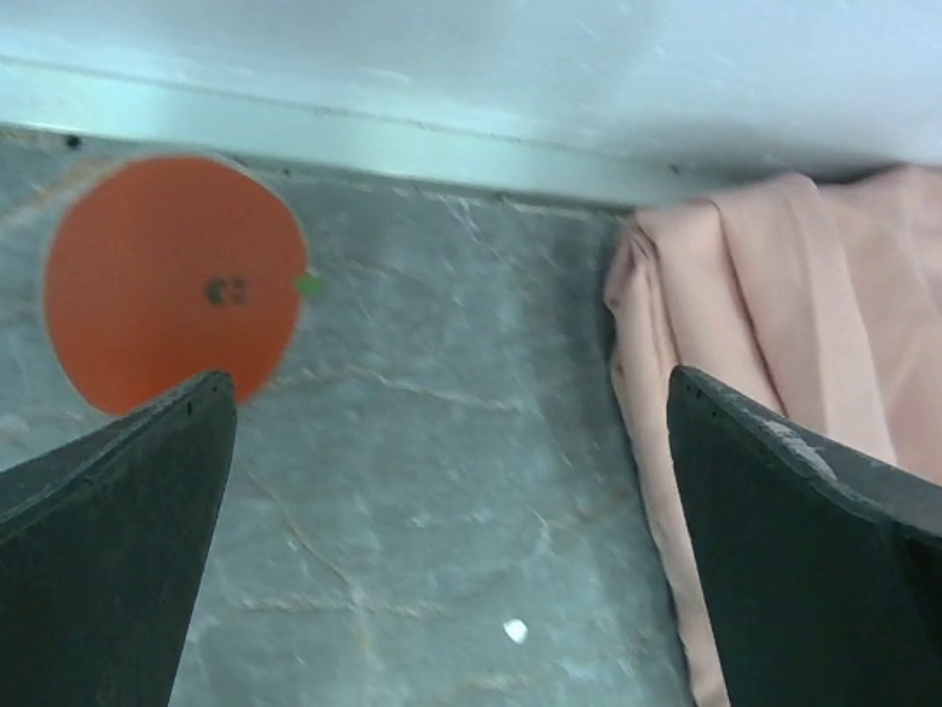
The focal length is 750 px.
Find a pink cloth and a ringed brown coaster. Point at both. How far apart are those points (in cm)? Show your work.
Pink cloth: pixel (901, 290), depth ~ 27.0 cm
Ringed brown coaster: pixel (177, 257), depth ~ 23.5 cm
Gap in the image plane ~ 24.9 cm
Depth gap = 27.0 - 23.5 = 3.5 cm
Total distance = sqrt(gap in the image plane**2 + depth gap**2) = sqrt(24.9**2 + 3.5**2) = 25.1 cm
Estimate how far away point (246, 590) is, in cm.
22.6
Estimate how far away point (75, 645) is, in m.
0.087
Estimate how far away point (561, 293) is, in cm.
28.0
